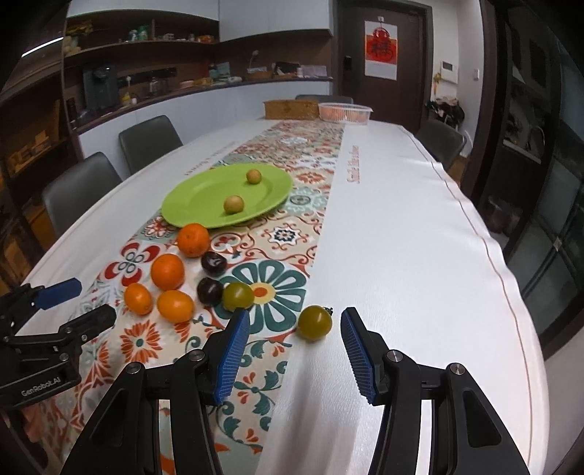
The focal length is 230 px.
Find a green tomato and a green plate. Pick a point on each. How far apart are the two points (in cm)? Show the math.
Green tomato: at (238, 294), depth ≈ 18.5 cm
Green plate: at (197, 200), depth ≈ 34.9 cm
Gap across the image ≈ 16.9 cm
Depth gap = 34.9 − 18.5 = 16.4 cm
Total distance = √(gap across the image² + depth gap²) = √(16.9² + 16.4²) = 23.5 cm
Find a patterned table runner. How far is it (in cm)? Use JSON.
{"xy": [270, 251], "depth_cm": 25.8}
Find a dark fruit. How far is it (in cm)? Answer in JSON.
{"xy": [210, 291], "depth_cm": 19.1}
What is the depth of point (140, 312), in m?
0.180
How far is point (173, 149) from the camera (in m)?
1.044
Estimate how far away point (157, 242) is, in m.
0.277
